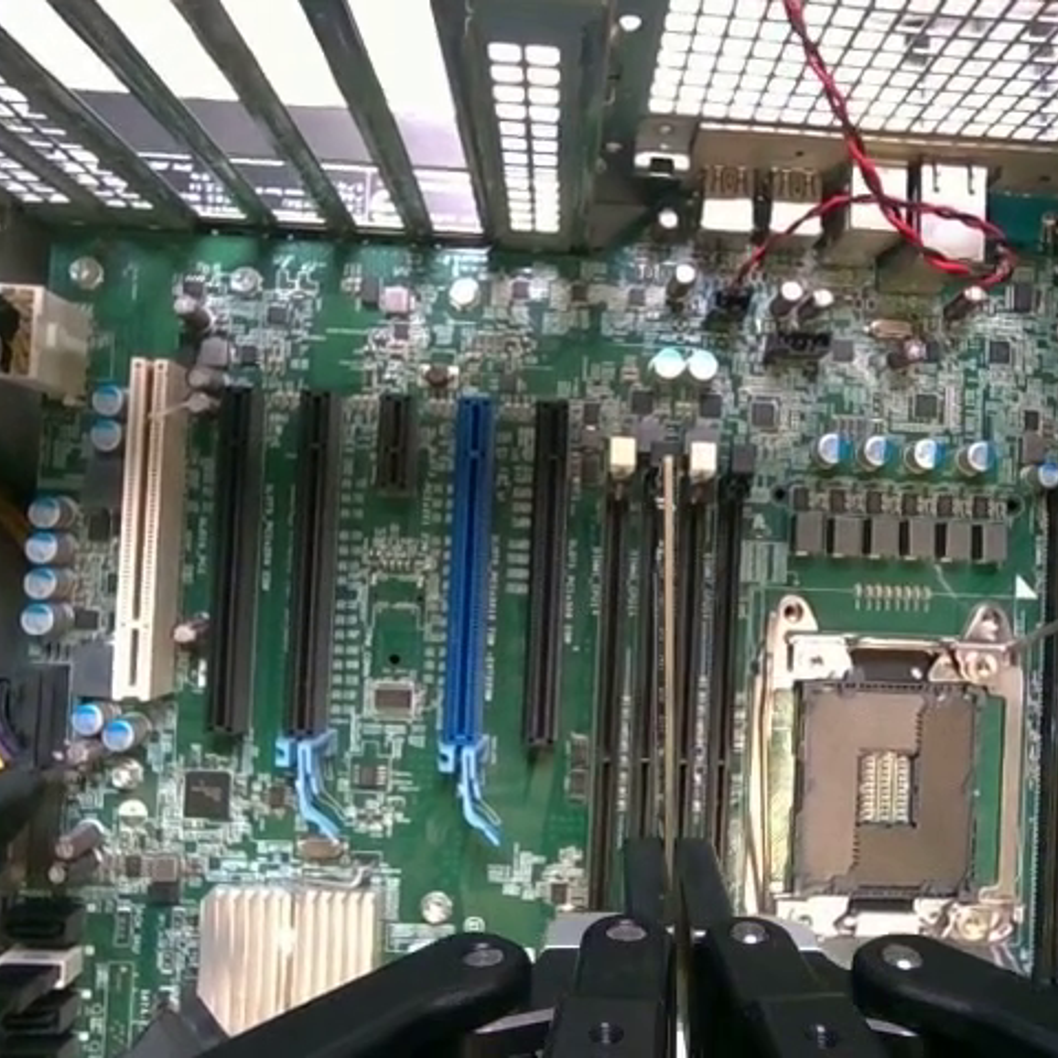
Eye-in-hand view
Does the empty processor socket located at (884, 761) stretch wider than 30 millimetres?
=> Yes
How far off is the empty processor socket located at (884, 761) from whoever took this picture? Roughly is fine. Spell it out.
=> Two hundred thirty-nine millimetres
